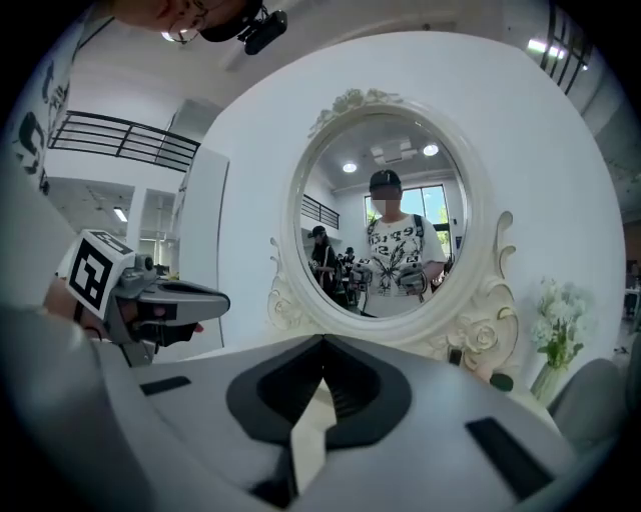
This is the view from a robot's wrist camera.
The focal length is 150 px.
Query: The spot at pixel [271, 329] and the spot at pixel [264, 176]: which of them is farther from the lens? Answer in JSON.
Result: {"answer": "spot at pixel [264, 176]"}
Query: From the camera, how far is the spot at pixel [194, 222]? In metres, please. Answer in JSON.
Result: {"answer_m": 0.782}
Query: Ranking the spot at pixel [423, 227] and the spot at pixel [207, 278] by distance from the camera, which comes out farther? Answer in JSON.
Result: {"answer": "spot at pixel [207, 278]"}
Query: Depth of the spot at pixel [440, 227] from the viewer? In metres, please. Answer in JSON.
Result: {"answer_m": 0.272}
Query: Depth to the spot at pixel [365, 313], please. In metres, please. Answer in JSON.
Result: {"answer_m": 0.355}
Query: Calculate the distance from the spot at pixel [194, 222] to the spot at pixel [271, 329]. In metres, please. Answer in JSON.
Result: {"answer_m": 0.851}
